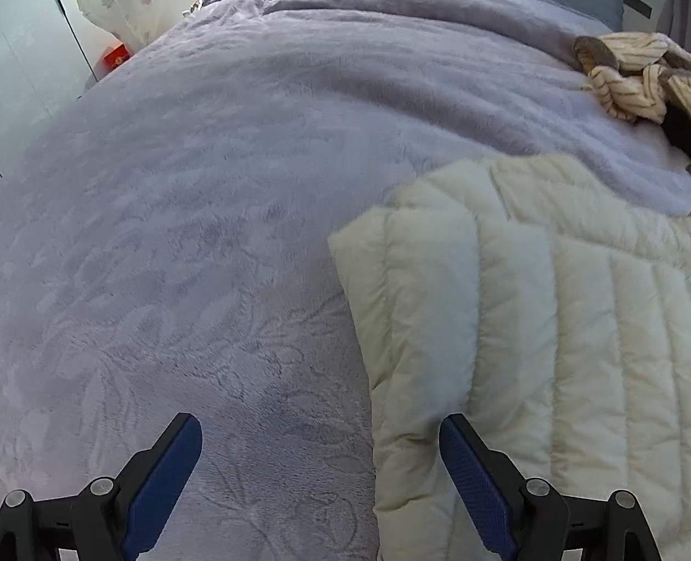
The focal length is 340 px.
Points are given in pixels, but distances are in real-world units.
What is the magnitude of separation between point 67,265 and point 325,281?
20.3 centimetres

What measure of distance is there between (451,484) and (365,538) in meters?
0.043

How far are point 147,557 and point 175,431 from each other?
84mm

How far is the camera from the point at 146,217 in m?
0.217

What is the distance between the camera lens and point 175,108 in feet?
1.099

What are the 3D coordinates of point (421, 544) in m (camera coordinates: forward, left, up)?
(0.087, -0.028, -0.088)

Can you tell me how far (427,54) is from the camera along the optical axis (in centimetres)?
39.9

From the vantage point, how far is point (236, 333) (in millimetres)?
159

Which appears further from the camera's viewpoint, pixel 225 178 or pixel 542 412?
pixel 225 178

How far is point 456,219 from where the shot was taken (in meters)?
0.139

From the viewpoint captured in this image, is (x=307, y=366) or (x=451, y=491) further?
(x=307, y=366)

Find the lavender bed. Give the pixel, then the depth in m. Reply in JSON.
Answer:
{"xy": [206, 225], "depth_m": 0.205}

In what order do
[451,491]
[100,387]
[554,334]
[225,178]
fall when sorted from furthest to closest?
[225,178] > [100,387] > [554,334] > [451,491]

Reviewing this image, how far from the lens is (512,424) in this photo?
4.21 inches

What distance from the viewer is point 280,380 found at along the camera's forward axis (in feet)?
0.476

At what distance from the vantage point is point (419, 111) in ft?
0.921

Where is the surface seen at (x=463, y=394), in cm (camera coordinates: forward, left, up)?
(11.3, -4.3, -4.0)

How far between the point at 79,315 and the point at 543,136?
39.1 centimetres
